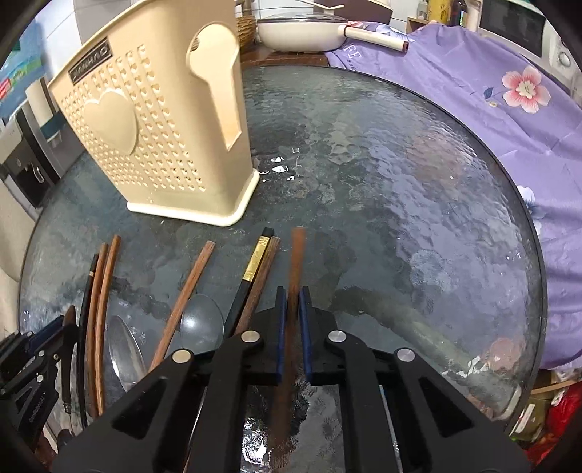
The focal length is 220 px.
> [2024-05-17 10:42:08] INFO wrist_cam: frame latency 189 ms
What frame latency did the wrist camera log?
The logged frame latency was 189 ms.
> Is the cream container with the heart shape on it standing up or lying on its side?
It is standing upright.
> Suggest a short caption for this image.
Robot gripper above chopsticks and spoons
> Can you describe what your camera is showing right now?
My black gripper is over a round, dark, glossy tabletop with chopsticks, spoons and a cream perforated container on it, and a purple floral cloth lies beyond.
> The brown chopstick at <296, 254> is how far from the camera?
147 millimeters
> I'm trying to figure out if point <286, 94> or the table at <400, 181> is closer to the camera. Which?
the table at <400, 181>
